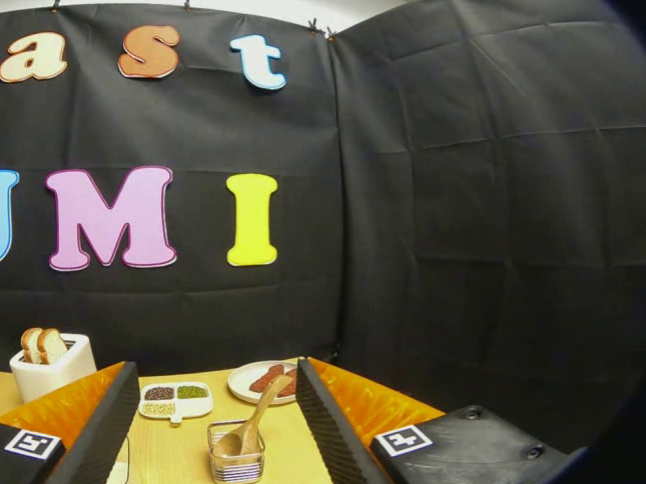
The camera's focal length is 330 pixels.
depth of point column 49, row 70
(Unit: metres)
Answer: About 0.570m.
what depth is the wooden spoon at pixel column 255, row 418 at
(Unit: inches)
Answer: About 16.3in.
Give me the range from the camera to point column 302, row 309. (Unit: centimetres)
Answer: About 110.9cm.
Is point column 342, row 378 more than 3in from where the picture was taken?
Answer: Yes.
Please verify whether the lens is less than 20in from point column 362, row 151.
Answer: No.
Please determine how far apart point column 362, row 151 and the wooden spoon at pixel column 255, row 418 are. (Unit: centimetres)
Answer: About 108.3cm.
